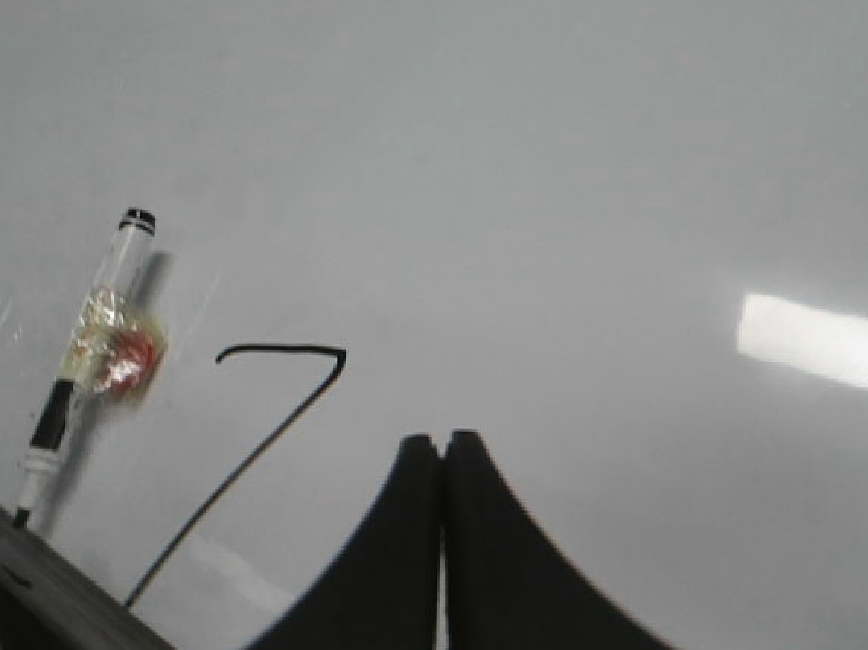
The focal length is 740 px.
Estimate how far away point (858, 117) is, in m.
0.254
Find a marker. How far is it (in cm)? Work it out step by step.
Position in the image: (121, 268)
Opposite edges: (13, 523), (145, 211)
Size in pixels = sqrt((145 - 13)^2 + (523 - 211)^2) = 339 px
Actual size ≈ 13.7 cm
Distance = focal length * actual size / size in pixels = 740 * 13.7 / 339 = 29.9 cm
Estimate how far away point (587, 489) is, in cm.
23.3
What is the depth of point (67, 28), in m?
0.492
